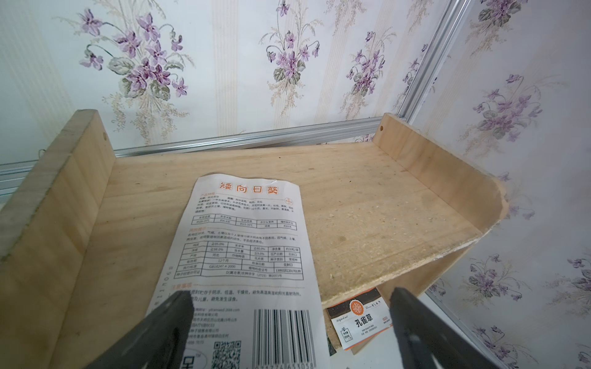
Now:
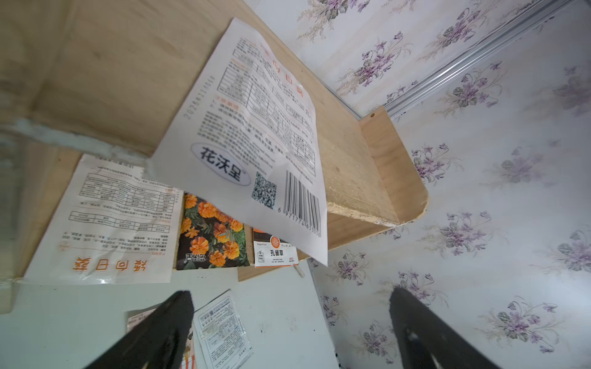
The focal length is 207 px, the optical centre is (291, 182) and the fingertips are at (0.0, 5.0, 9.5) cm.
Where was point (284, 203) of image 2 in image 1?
[252, 357]
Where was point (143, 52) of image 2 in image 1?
[113, 297]
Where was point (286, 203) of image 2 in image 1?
[255, 355]
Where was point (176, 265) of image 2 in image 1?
out of view
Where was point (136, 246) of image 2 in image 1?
out of view
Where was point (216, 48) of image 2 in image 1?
[177, 230]
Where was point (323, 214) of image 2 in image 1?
[316, 329]
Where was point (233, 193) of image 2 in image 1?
out of view
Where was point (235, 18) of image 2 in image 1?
[198, 179]
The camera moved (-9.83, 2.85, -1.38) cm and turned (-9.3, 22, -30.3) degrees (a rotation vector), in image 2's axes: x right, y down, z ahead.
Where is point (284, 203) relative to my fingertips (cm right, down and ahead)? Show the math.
Match in image 1: (252, 357)
Lens distortion: small
Corrected for the turn = (252, 357) rotated by (9.3, -22, 30.3) degrees = (80, 272)
Shift in x = 80 − 284 = -204 px
Pixels from centre = 80 − 291 = -211 px
Depth = (focal length × move right − pixels from centre × move ahead) / shift = (207 × (-9.83) − (-211) × (-1.38)) / (-204) = (-2034.81 − 291.18) / (-204) = -2325.99 / (-204) = 11.4 cm
Right of the camera = (x − centre x) × depth / focal length = (284 − 291) × 11.4 / 207 = -0.4 cm
Down from the camera = (y − centre y) × depth / focal length = (203 − 182) × 11.4 / 207 = 1.2 cm
Offset = (right, down, depth) − fingertips = (-0.4, 1.2, 11.4) − (0.0, 5.0, 9.5) = (-0.4, -3.8, 1.9) cm
Between the fingers? no
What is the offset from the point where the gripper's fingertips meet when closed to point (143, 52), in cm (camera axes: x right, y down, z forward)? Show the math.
Match in image 1: (113, 297)
Lens distortion: small
Corrected for the turn = (113, 297) rotated by (9.3, -22, 30.3) degrees = (-150, 124)
Shift in x = -150 − 143 = -293 px
Pixels from centre = -150 − 291 = -441 px
Depth = (focal length × move right − pixels from centre × move ahead) / shift = (207 × (-9.83) − (-441) × (-1.38)) / (-293) = (-2034.81 − 608.58) / (-293) = -2643.39 / (-293) = 9.0 cm
Right of the camera ≈ -6.4 cm
Down from the camera ≈ -5.3 cm
Offset = (right, down, depth) − fingertips = (-6.4, -5.3, 9.0) − (0.0, 5.0, 9.5) = (-6.4, -10.3, -0.5) cm
Between the fingers? no
